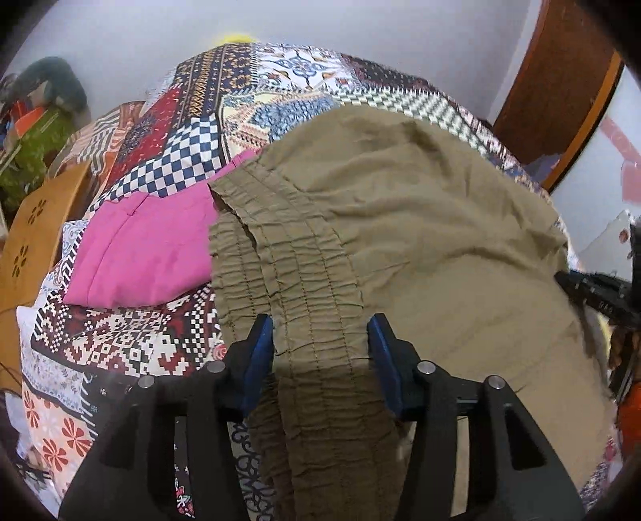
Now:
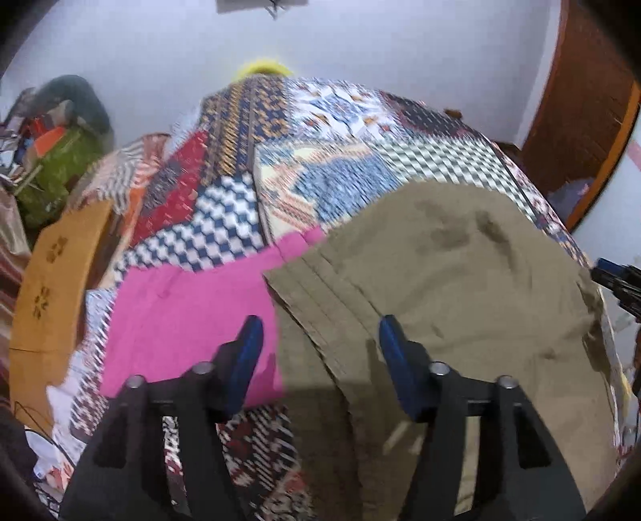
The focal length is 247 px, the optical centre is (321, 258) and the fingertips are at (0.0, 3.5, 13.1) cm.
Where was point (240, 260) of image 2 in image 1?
[201, 181]
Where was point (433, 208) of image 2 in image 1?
[363, 121]
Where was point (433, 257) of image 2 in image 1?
[364, 159]
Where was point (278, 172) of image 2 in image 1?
[239, 110]
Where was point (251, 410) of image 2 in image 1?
[195, 292]
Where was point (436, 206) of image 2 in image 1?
[365, 119]
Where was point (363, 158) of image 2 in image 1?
[316, 98]
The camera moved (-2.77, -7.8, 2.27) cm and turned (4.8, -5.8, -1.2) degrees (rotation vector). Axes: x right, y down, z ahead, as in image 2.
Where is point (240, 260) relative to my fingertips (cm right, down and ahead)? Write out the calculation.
Match in image 1: (201, 181)
Lens distortion: too large to triangulate
Estimated depth ≈ 27.2 cm
Right of the camera ≈ -9.3 cm
Down from the camera ≈ 0.3 cm
Offset = (right, down, depth) − fingertips = (-9.3, 0.3, 27.2) − (0.0, 3.5, 13.1) = (-9.3, -3.2, 14.1) cm
Between the fingers? no
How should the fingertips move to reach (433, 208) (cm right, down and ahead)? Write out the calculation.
Match in image 1: (363, 121)
Lens distortion: too large to triangulate
Estimated depth ≈ 21.0 cm
Right of the camera ≈ 10.4 cm
Down from the camera ≈ -4.6 cm
Offset = (right, down, depth) − fingertips = (10.4, -4.6, 21.0) − (0.0, 3.5, 13.1) = (10.4, -8.1, 7.9) cm
Between the fingers? no
